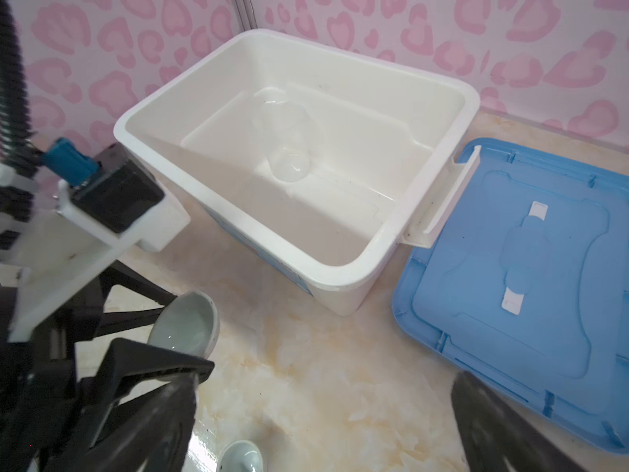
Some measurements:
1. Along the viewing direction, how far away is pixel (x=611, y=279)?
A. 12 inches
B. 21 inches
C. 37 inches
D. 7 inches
A. 12 inches
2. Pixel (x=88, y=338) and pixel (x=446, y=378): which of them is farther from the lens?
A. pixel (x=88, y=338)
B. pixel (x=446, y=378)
B. pixel (x=446, y=378)
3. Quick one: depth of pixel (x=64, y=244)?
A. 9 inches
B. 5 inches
B. 5 inches
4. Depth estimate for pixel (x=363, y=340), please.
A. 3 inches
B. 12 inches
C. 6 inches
B. 12 inches
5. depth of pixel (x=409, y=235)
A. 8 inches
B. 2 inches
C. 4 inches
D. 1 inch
A. 8 inches
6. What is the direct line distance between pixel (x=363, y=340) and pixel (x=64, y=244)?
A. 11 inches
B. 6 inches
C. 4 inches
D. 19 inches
A. 11 inches
